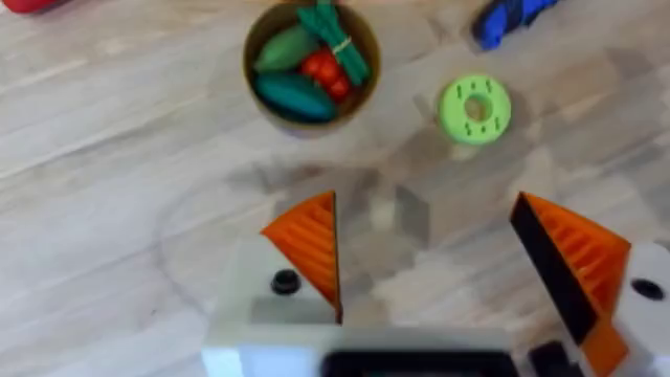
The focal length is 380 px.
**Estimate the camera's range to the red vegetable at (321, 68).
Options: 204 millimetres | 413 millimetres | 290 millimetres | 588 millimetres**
413 millimetres

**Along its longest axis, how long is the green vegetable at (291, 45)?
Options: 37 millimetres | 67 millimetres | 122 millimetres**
67 millimetres

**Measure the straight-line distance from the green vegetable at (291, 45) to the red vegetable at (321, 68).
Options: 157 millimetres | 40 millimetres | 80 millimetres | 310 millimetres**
40 millimetres

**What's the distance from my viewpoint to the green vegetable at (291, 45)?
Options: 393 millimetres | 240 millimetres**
393 millimetres

